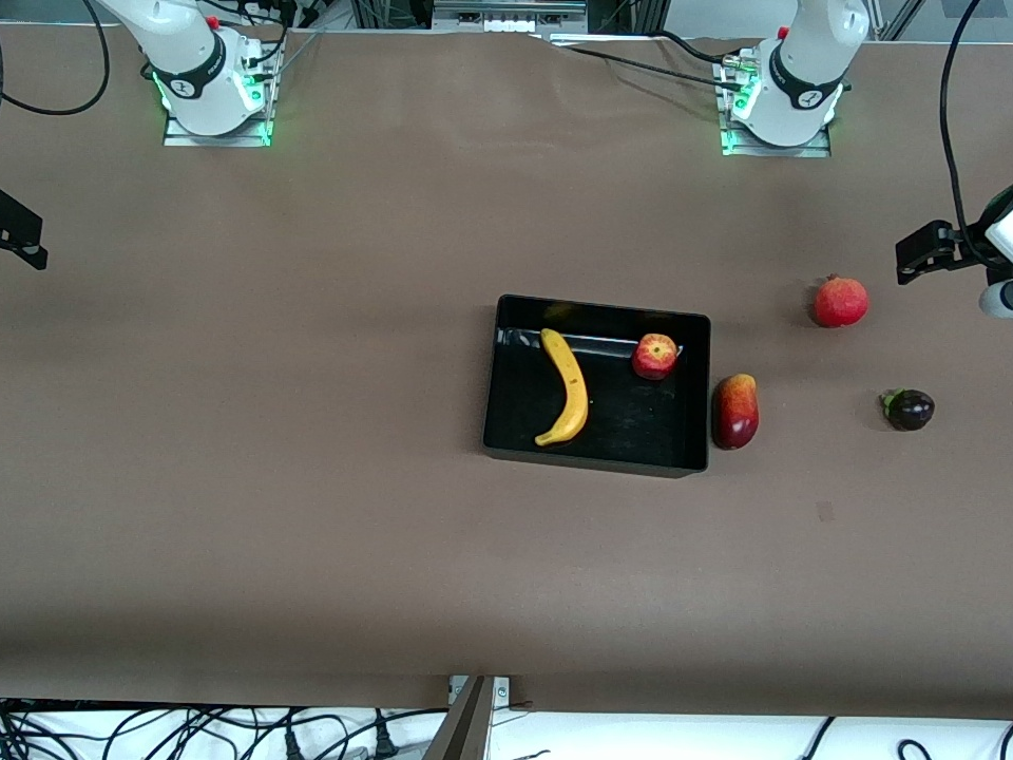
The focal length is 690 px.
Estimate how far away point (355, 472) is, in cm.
106.6
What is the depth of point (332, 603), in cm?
100.2
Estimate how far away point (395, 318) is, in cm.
114.8
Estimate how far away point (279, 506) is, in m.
1.049
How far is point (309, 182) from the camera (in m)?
1.231
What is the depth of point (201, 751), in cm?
94.8
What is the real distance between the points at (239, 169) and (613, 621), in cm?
99.4
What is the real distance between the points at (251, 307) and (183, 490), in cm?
31.5
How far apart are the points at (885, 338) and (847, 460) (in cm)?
22.8
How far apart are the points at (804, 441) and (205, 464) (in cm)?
93.6
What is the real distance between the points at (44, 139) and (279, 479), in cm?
79.6
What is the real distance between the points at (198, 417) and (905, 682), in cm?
111.8
